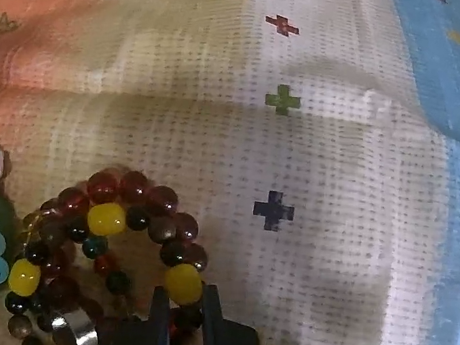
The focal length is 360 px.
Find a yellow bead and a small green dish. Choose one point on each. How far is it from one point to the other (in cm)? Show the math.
Yellow bead: at (184, 283), depth: about 12.0 cm
Small green dish: at (2, 206), depth: about 14.8 cm
Difference in the image plane: about 8.9 cm
Depth difference = 14.8 - 12.0 = 2.8 cm
Total distance = sqrt(difference in the image plane^2 + depth difference^2) = sqrt(8.9^2 + 2.8^2) = 9.3 cm
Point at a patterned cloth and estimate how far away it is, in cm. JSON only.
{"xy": [334, 126], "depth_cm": 15.1}
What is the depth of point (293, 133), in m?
0.151
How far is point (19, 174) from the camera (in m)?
0.152
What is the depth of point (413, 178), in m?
0.141
